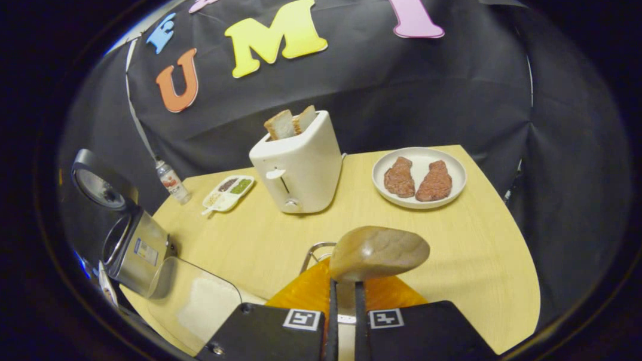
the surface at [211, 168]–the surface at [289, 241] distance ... 28 inches.
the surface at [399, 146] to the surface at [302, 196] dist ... 17 inches.
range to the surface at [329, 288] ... 4 inches.
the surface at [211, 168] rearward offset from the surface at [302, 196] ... 19 inches.
